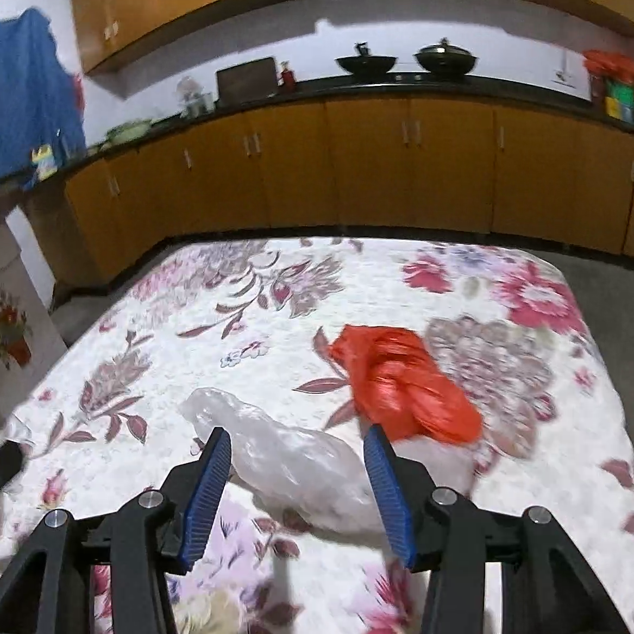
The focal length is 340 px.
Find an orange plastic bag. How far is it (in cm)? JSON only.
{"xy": [400, 387], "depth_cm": 16.6}
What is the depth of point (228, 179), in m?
1.534
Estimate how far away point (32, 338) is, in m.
0.713
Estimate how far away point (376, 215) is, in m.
1.456
